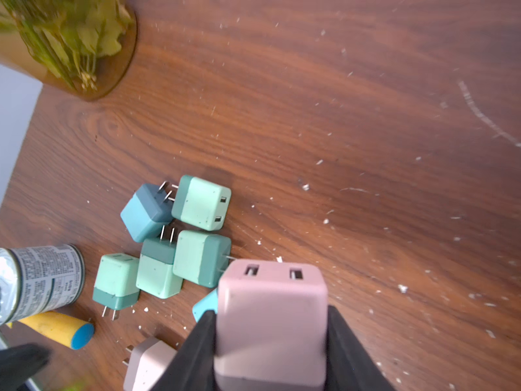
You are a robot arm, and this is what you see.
If you removed whichever of the pink plug located at x=271, y=319 or the printed can located at x=30, y=280 is further left in the image, which would remain? Answer: the pink plug
Panning a tight window horizontally from the pink plug located at x=271, y=319 toward the printed can located at x=30, y=280: is that a pan to the right or left? Answer: left
If a robot cleared objects in order of distance from the camera, nearest first, would the printed can located at x=30, y=280 be cleared before the pink plug located at x=271, y=319? Answer: no
